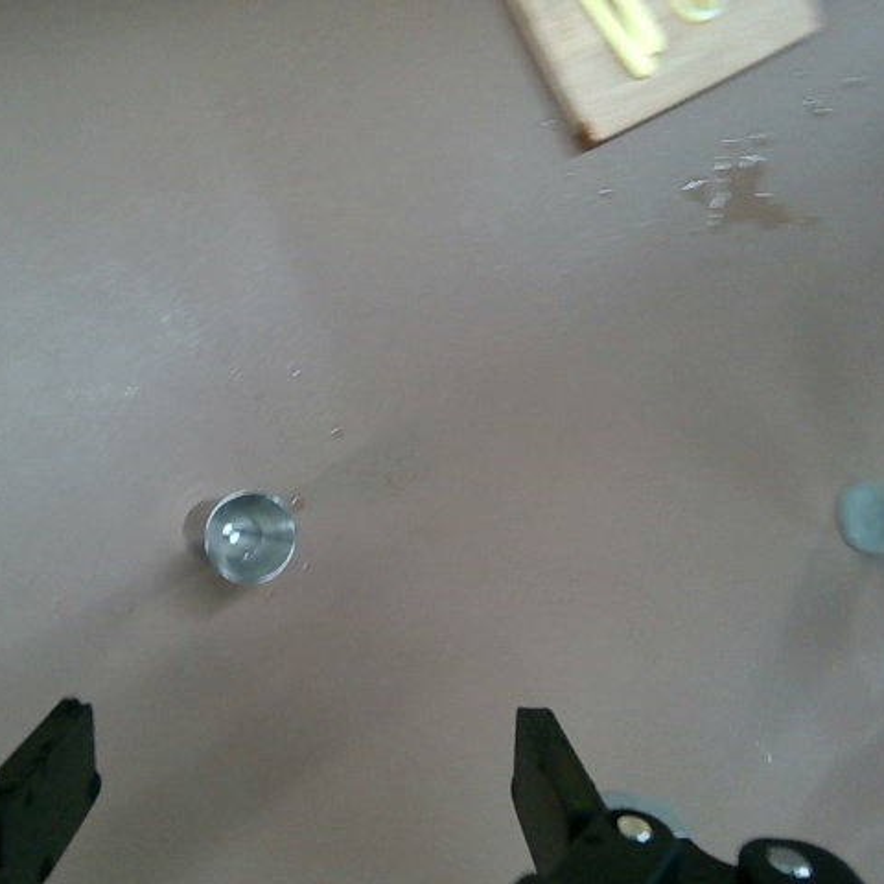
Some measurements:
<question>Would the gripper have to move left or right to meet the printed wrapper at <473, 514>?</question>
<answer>No printed wrapper in view, so I can't say.</answer>
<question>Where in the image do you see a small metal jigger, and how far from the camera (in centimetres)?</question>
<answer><251, 536>, 38 centimetres</answer>
